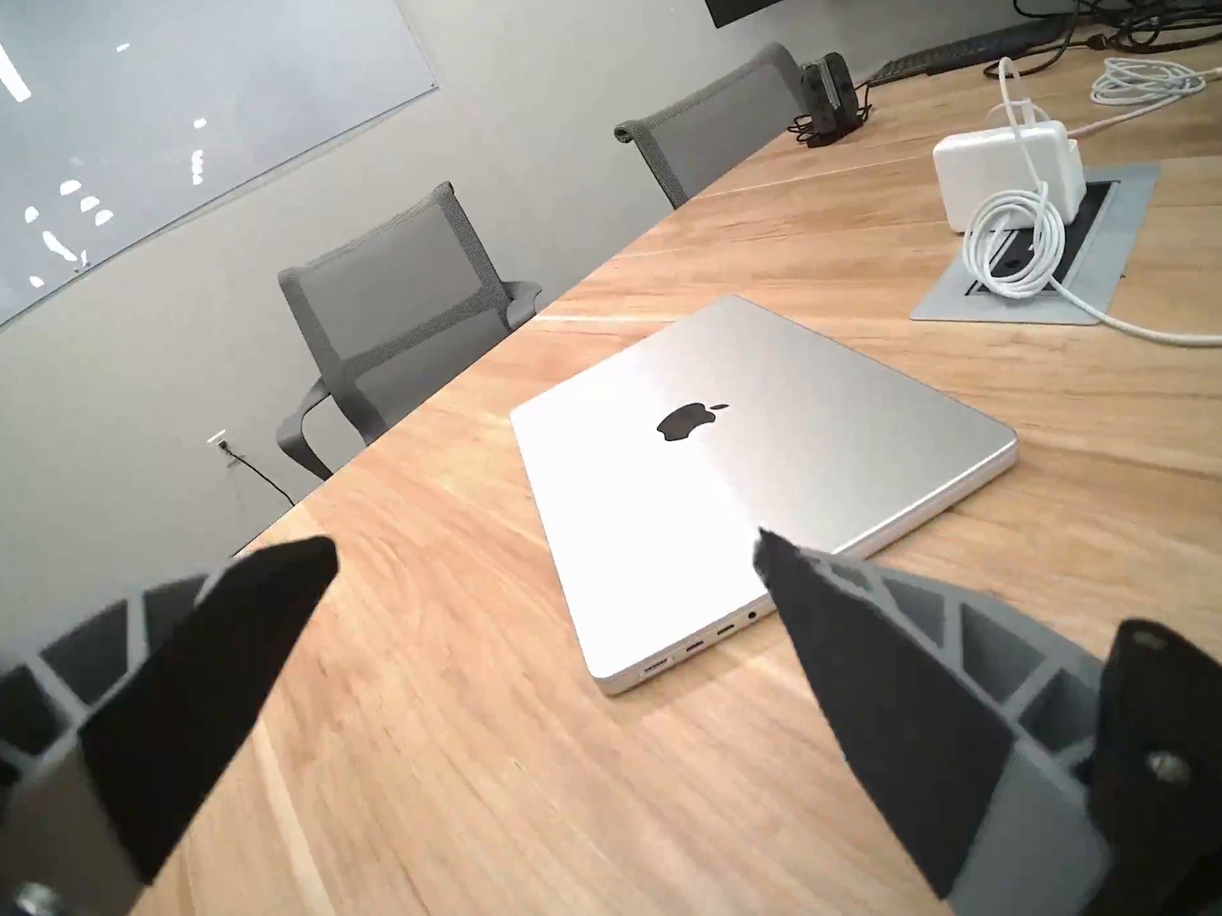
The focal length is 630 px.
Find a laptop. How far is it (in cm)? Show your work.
Position in the image: (732, 422)
Opposite edges: (553, 559), (900, 373)
Size in pixels = √((900 - 553)² + (559 - 373)²) = 394 px
Actual size ≈ 22.0 cm
Depth = focal length · actual size / size in pixels = 630 · 22.0 / 394 = 35.2 cm
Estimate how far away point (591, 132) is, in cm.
207.1
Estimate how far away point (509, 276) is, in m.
2.724
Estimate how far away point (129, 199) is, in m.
1.997
